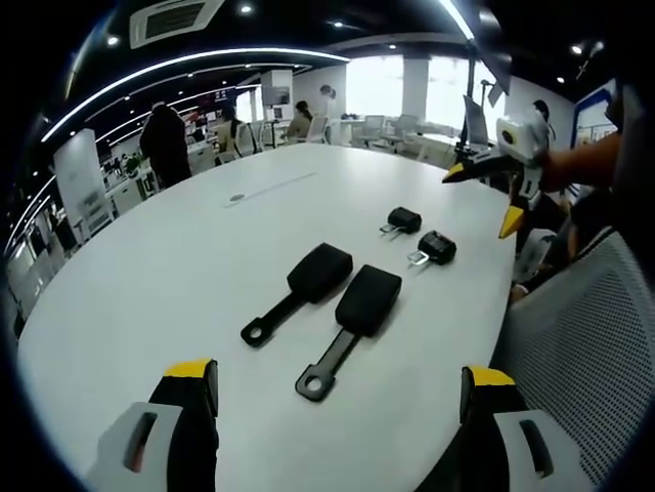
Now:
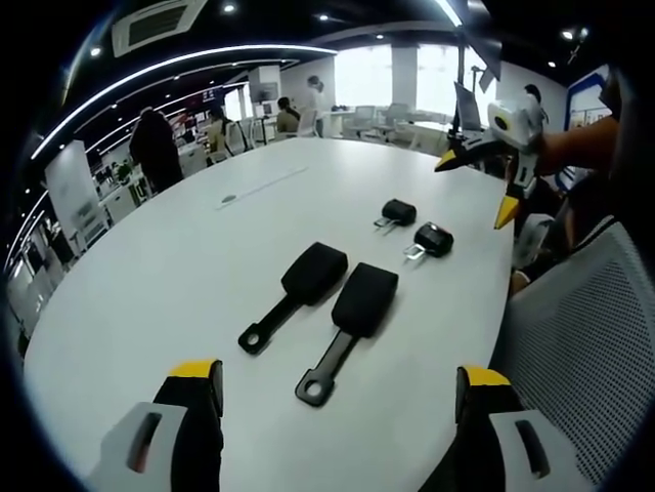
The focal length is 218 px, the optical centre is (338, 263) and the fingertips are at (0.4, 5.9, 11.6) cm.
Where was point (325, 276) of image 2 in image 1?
[330, 276]
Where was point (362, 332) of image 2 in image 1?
[364, 331]
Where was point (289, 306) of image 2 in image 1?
[293, 303]
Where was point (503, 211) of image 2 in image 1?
[507, 221]
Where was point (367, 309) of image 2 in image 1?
[370, 309]
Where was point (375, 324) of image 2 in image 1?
[377, 324]
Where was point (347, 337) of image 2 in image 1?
[349, 336]
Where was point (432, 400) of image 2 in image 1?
[433, 400]
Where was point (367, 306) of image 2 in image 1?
[370, 307]
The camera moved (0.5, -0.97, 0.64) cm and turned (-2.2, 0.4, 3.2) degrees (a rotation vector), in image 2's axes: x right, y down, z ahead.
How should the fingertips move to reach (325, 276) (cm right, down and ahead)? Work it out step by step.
Same point in image 1: (330, 276)
Lens distortion: small
Corrected for the turn = (330, 276) rotated by (2.2, -0.4, -3.2) degrees = (329, 268)
Disparity in y = 268 − 276 = -8 px, too small to triangulate
Depth ≈ 24.8 cm
Right of the camera = (x − centre x) × depth ÷ focal length = (325 − 338) × 24.8 ÷ 218 = -1.5 cm
Down from the camera = (y − centre y) × depth ÷ focal length = (276 − 263) × 24.8 ÷ 218 = 1.5 cm
From the fingertips = (right, down, depth) − fingertips = (-1.5, 1.5, 24.8) − (0.4, 5.9, 11.6) = (-1.9, -4.4, 13.2) cm
If I closed now, would that point be between the fingertips? no
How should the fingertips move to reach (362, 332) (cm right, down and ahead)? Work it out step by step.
Same point in image 1: (364, 331)
Lens distortion: small
Corrected for the turn = (364, 331) rotated by (2.2, -0.4, -3.2) degrees = (366, 320)
Disparity in y = 320 − 332 = -12 px
Pixels from centre = 320 − 263 = 57 px
Depth = (focal length × move down − pixels from centre × move ahead) ÷ disparity = (218 × (-0.97) − 57 × 0.64) ÷ (-12) = (-211.46 − 36.48) ÷ (-12) = -247.94 ÷ (-12) = 20.7 cm
Right of the camera ≈ 2.4 cm
Down from the camera ≈ 6.9 cm
From the fingertips = (right, down, depth) − fingertips = (2.4, 6.9, 20.7) − (0.4, 5.9, 11.6) = (2.0, 1.0, 9.1) cm
If I closed now, would that point be between the fingertips? no
